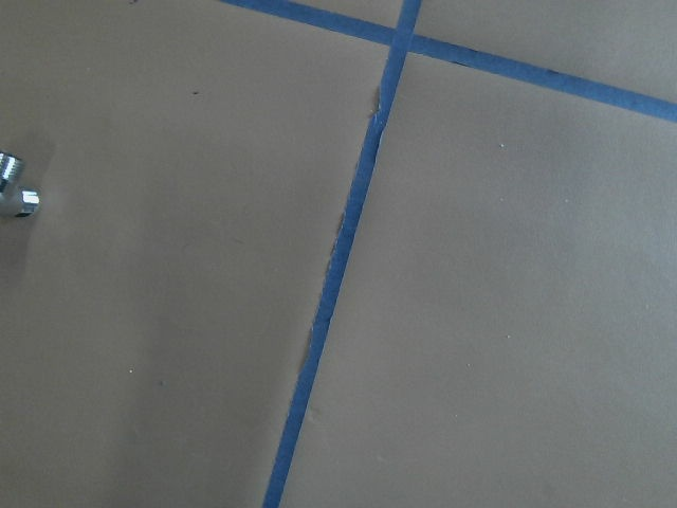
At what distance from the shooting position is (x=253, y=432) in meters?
0.305

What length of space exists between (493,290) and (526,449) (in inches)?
3.93

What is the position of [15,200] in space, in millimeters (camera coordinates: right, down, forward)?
(-188, -30, 282)

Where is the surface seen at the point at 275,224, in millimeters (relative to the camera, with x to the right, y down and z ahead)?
(-39, -17, 296)

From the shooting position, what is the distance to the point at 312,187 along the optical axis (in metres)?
0.294

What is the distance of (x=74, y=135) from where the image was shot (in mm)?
298

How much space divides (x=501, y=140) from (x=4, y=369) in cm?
33.9

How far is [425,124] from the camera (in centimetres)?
28.9

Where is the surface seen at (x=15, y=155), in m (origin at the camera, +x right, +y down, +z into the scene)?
(-0.200, -0.060, 0.300)

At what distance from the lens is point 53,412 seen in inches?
12.17

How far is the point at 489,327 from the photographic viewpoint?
29.5cm

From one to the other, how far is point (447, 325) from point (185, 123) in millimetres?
200

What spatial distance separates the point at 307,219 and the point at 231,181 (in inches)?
2.03

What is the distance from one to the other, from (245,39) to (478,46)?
0.137 metres

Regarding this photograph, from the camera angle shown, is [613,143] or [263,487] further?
[263,487]

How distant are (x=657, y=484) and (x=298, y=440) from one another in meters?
0.220

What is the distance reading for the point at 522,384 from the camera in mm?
296

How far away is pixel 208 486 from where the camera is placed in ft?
1.010

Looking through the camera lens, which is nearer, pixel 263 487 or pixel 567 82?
pixel 567 82

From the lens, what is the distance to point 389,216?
0.293m
